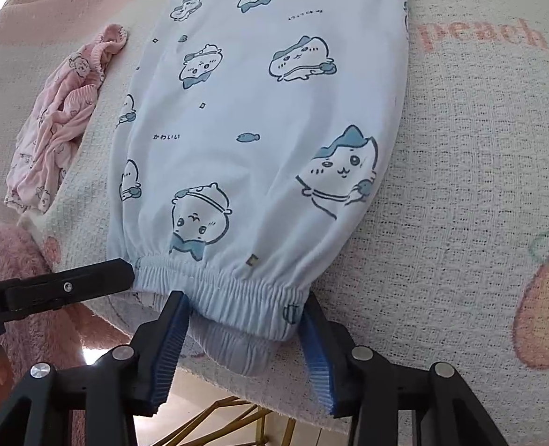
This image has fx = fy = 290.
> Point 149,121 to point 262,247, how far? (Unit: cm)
About 12.5 centimeters.
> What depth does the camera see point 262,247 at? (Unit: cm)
Its depth is about 11.9 centimeters.
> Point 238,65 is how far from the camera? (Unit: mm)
163 millimeters or so.
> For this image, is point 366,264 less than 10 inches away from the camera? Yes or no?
yes
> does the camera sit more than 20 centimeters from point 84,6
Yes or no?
yes
